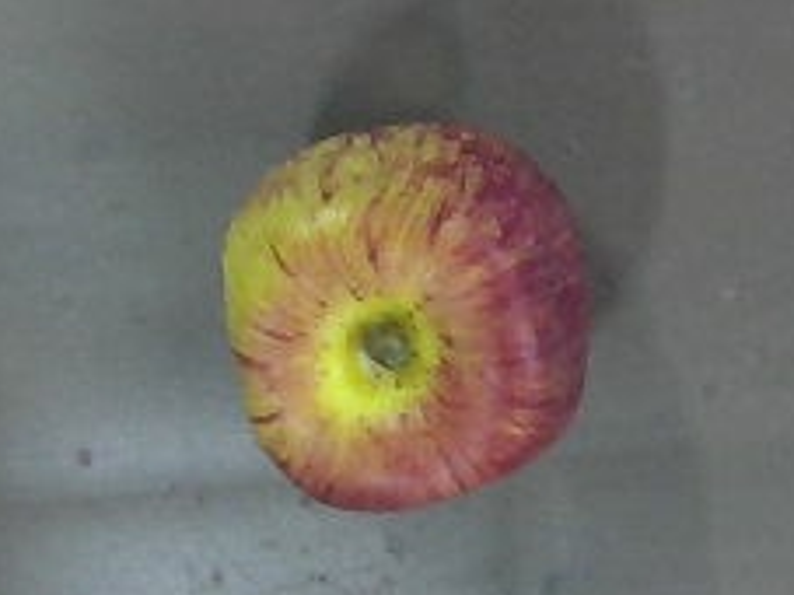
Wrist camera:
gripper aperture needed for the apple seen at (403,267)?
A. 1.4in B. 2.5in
B
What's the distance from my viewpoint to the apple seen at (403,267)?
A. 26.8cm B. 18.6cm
A
